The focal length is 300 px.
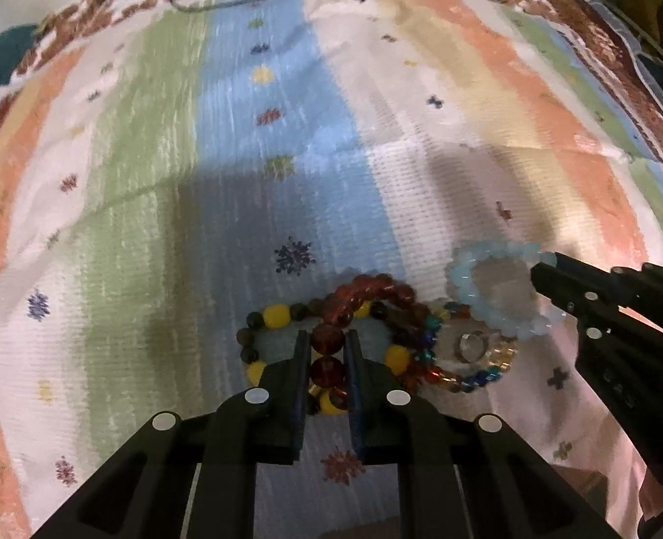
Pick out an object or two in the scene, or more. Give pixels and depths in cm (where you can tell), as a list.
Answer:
- red bead bracelet [373,292]
- multicoloured small-bead bracelet [468,380]
- silver ring [470,348]
- striped cloth [273,116]: 19.7 cm

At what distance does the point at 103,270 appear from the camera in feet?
0.496

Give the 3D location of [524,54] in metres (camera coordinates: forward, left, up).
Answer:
(0.287, -0.287, 0.315)

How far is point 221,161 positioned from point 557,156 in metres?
0.286

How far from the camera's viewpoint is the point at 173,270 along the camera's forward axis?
157 millimetres

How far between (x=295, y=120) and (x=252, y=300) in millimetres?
131

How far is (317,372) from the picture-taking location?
11.2 centimetres

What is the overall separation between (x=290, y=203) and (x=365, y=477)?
0.521ft

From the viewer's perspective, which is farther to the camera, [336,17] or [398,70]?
[336,17]

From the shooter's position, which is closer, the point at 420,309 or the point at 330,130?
the point at 420,309

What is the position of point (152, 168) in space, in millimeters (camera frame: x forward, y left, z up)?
(179, 128, 73)

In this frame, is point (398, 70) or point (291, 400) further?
point (398, 70)

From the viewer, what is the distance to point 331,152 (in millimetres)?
186

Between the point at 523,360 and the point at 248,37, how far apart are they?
373 millimetres

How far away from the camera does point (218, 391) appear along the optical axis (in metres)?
0.137

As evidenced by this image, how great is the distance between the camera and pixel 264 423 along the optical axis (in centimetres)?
6.9

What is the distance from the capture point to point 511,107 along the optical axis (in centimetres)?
22.2

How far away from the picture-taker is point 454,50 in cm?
25.1
